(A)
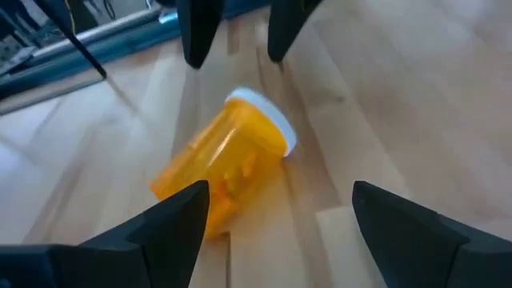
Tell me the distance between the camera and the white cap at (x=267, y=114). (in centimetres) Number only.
12.6
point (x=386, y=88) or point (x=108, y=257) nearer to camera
point (x=108, y=257)
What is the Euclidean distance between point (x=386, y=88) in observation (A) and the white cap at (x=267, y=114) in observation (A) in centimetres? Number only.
9.0
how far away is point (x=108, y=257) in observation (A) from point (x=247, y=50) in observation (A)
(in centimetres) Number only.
23.4
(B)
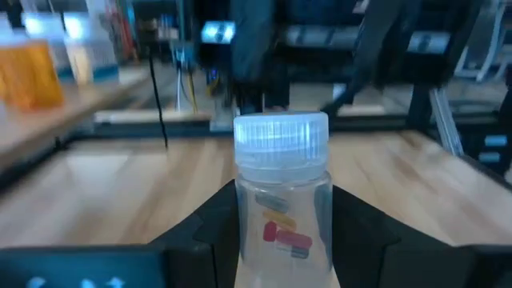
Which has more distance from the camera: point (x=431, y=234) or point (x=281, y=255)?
point (x=431, y=234)
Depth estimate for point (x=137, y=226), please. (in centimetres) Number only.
30.9
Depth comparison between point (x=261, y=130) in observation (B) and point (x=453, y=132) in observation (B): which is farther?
point (x=453, y=132) in observation (B)
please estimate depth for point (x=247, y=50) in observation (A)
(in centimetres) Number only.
25.1
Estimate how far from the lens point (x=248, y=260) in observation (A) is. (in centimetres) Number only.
12.1
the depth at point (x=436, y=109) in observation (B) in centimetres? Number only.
48.9
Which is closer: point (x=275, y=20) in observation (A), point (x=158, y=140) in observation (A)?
point (x=275, y=20) in observation (A)
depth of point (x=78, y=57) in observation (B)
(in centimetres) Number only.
33.1
